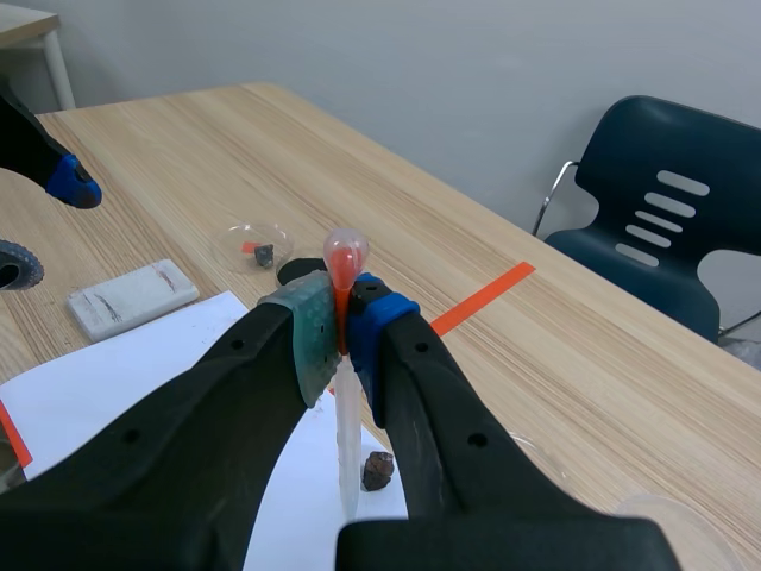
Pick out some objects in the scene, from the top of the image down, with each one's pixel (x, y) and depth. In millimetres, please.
dark blue plastic chair: [673, 184], 990 mm
clear petri dish: [244, 248], 544 mm
small dark gray stone: [263, 253], 512 mm
white rectangular block: [134, 299], 442 mm
white sheet of paper: [57, 406], 361 mm
small dark gray stone: [378, 469], 347 mm
clear petri dish: [553, 469], 389 mm

